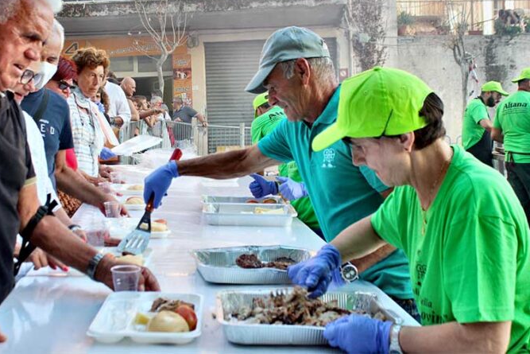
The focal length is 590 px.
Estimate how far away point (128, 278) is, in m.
2.080
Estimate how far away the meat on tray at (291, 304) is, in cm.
187.3
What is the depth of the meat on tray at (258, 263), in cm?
238.3
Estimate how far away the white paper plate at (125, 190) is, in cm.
475.4
